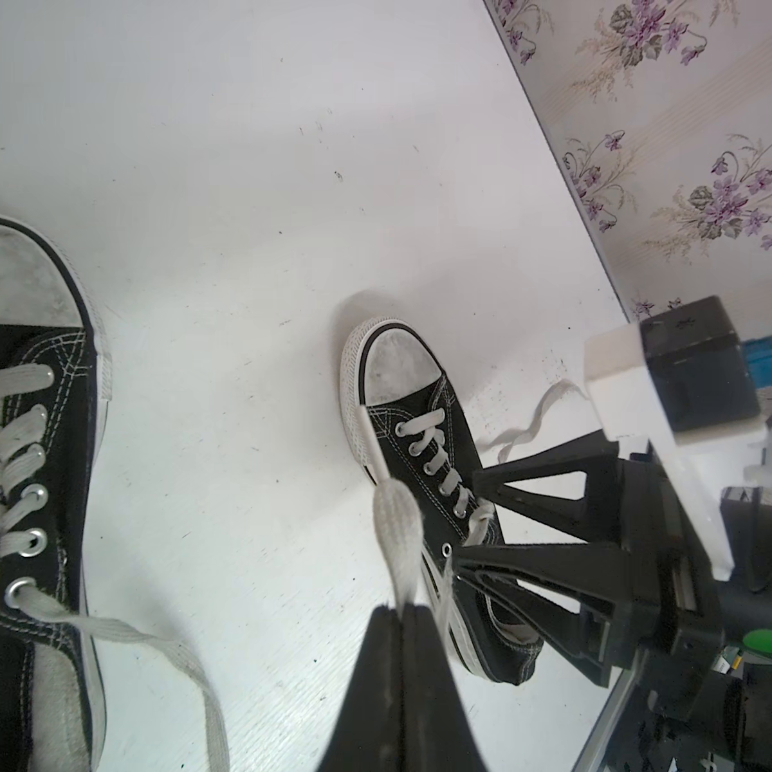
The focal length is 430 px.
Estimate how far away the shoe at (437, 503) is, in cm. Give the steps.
Real size ≈ 24.9 cm
Opposite edges: (363, 323), (510, 682)
Apparent size = sqrt((510 - 363)^2 + (682 - 323)^2) = 388 px
Depth = focal length * real size / apparent size = 430 * 24.9 / 388 = 27.6 cm
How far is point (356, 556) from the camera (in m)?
0.29
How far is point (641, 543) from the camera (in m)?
0.19
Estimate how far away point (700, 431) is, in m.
0.14
